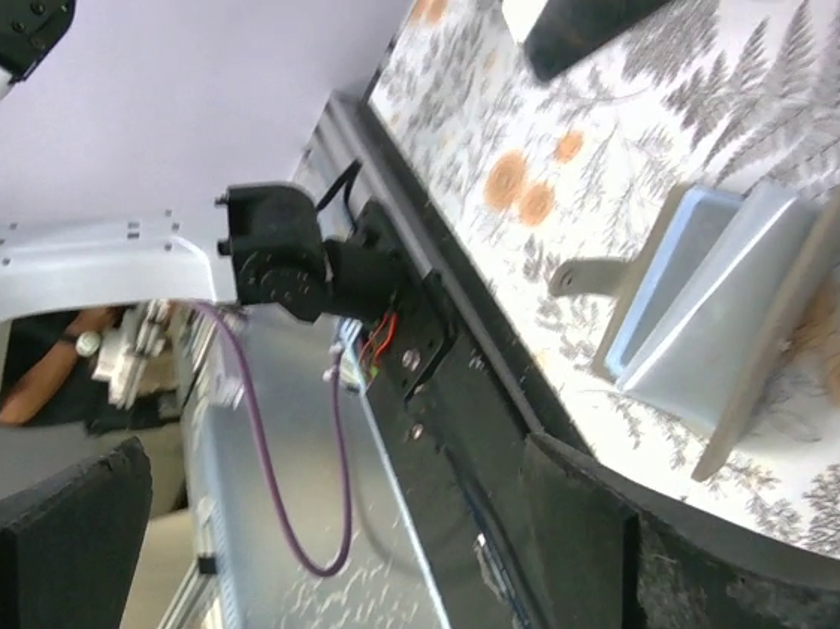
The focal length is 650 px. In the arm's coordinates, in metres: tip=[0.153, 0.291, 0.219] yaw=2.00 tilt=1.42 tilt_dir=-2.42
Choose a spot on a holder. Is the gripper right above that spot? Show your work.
Holder: pixel (716, 314)
Spot straight below the gripper: (827, 509)
Gap right in the picture ≈ 0.002 m
Gap up in the picture ≈ 0.070 m
Picture right, in the arm's axes = (cos(yaw), sin(yaw)) = (cos(2.00), sin(2.00)) = (-0.416, 0.909)
Picture up, in the arm's axes = (-sin(yaw), cos(yaw)) = (-0.909, -0.416)
Move = gap right * picture right + gap up * picture up = 0.002 * (-0.416, 0.909) + 0.070 * (-0.909, -0.416) = (-0.064, -0.027) m
New position = tip + move = (0.153, 0.291) + (-0.064, -0.027) = (0.089, 0.264) m
Length of the move = sqrt((-0.064)^2 + (-0.027)^2) = 0.069 m
Lined up (within 0.02 m)? 0.069 >= 0.02, so no
